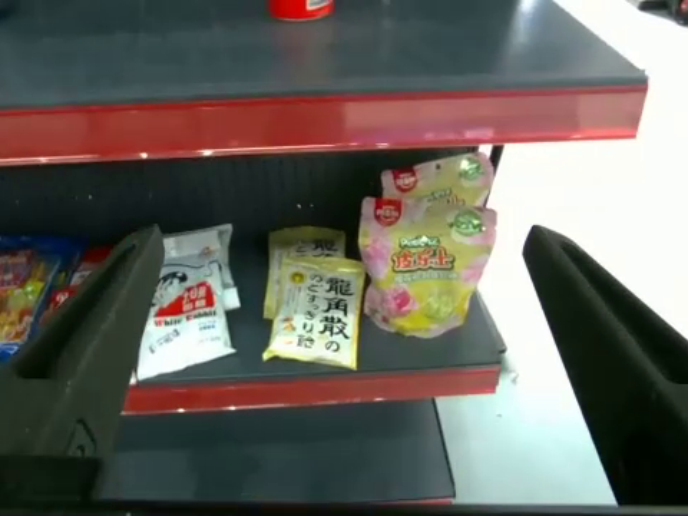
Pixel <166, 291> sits 0.68 meters from the camera.
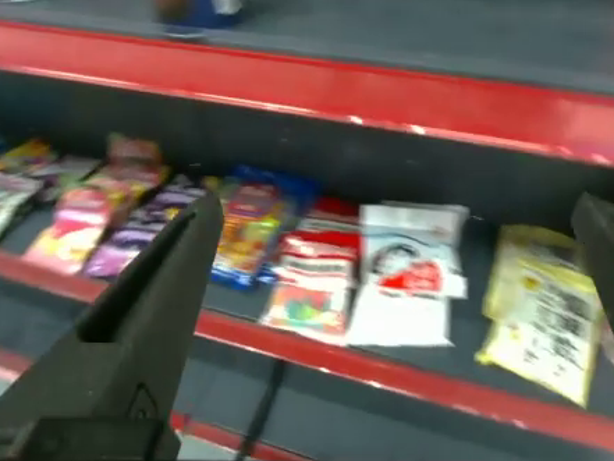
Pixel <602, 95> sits 0.26 meters from the camera.
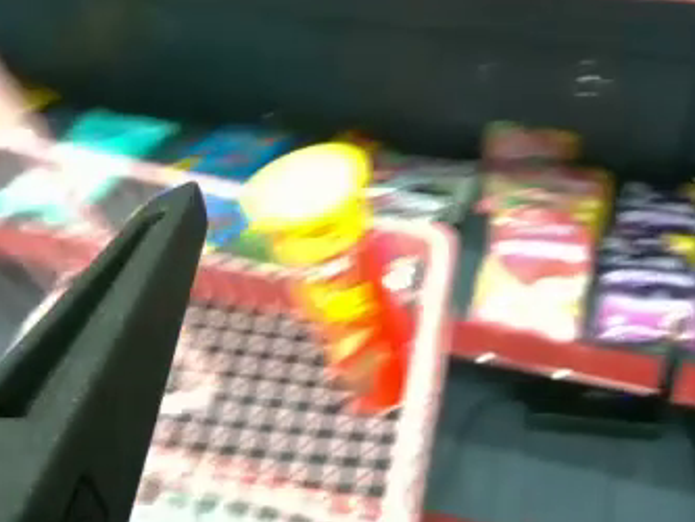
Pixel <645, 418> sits 1.02 meters from the camera.
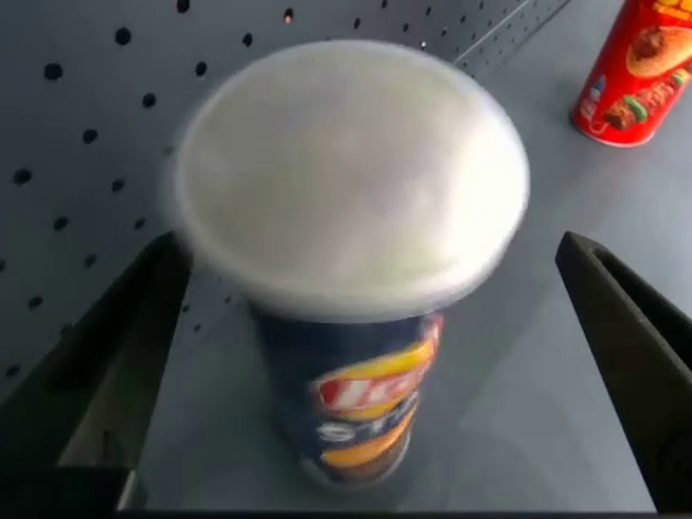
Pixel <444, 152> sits 0.09 meters from the camera.
